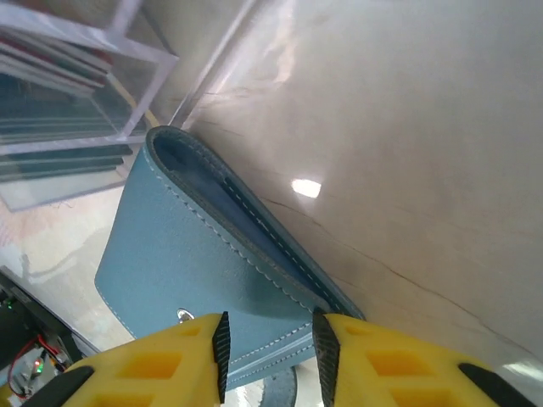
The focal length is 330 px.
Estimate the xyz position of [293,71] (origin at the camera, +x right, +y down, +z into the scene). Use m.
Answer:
(0.006, -0.029, 0.073)

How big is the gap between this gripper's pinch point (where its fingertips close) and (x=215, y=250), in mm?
28

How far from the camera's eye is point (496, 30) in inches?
1.98

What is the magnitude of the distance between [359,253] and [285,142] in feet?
0.109

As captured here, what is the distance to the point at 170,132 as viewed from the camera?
0.095 metres

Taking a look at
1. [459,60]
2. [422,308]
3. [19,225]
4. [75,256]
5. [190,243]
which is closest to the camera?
[459,60]

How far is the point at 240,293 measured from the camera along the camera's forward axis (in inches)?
3.98

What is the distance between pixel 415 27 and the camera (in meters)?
0.056

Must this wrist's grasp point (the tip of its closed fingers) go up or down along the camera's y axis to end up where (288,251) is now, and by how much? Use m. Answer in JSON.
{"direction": "up", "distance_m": 0.022}

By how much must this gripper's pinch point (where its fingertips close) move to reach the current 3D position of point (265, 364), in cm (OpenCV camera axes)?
(-0.2, 1.8, 1.8)

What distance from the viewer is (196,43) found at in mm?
85

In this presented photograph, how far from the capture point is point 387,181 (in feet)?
0.232

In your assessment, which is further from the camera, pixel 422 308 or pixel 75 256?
pixel 75 256

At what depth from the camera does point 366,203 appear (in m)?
0.076

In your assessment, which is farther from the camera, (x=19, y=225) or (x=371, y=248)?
(x=19, y=225)

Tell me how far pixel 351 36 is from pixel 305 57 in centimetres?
1.1

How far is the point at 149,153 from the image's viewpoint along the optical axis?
0.092m

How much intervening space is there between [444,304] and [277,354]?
0.054 metres

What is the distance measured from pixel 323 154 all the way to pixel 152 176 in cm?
5.0

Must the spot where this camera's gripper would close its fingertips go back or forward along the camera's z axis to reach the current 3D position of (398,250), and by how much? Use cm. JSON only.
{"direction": "back", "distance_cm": 1.7}

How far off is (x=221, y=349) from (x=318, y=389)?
56 millimetres

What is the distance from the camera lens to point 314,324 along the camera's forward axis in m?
0.088

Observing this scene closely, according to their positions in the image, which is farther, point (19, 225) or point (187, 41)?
point (19, 225)

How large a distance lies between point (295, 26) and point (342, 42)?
0.036 ft

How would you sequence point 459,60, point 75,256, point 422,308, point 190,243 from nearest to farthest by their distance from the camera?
1. point 459,60
2. point 422,308
3. point 190,243
4. point 75,256

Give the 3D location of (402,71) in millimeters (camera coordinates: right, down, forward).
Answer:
(25, -24, 60)

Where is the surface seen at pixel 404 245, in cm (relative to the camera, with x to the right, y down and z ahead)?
(3.1, 0.9, 7.5)
